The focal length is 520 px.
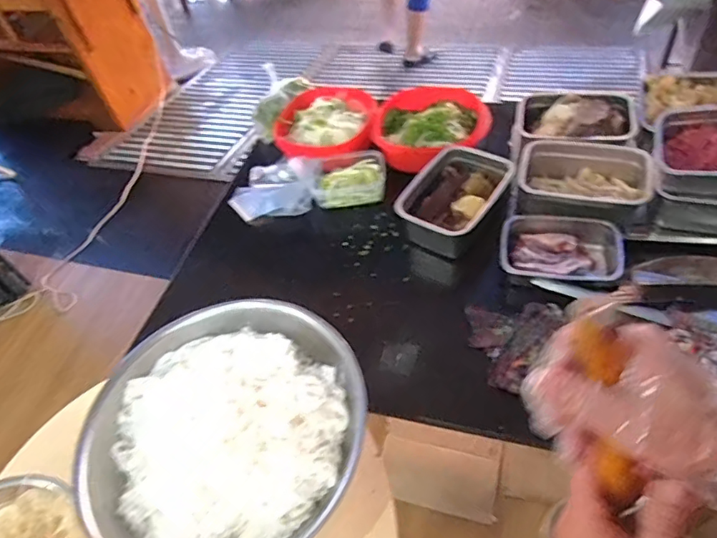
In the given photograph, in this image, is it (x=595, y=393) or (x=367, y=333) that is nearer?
(x=595, y=393)

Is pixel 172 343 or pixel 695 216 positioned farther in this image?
pixel 695 216

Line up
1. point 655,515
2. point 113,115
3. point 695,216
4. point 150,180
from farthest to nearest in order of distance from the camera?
point 113,115, point 150,180, point 695,216, point 655,515

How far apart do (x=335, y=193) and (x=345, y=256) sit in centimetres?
14.6

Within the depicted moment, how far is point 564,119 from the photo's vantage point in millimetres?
988

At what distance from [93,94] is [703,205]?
246.6 cm

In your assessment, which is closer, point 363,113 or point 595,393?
point 595,393

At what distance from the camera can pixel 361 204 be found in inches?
41.06

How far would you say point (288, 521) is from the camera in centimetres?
60.5

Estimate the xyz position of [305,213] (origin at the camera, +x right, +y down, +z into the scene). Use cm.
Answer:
(-10.9, -11.5, 108.4)

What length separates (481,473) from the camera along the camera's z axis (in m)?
1.297

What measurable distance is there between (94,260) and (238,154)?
75.5 cm

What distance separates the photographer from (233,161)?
7.366 ft

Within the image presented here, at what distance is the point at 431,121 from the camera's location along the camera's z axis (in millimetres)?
1013

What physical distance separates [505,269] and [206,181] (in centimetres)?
165.9

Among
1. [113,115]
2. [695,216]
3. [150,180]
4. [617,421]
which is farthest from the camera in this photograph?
[113,115]

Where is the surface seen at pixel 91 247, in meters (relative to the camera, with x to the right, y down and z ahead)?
(-1.121, -0.089, 2.200)

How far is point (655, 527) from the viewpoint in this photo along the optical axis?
13.77 inches

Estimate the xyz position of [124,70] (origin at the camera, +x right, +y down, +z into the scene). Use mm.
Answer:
(-1070, -907, 2388)

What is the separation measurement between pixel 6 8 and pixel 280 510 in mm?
2276

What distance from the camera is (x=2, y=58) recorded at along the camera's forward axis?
2.236 metres

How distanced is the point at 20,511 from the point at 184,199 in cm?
170.3

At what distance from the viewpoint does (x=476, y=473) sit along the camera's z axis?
4.261 feet
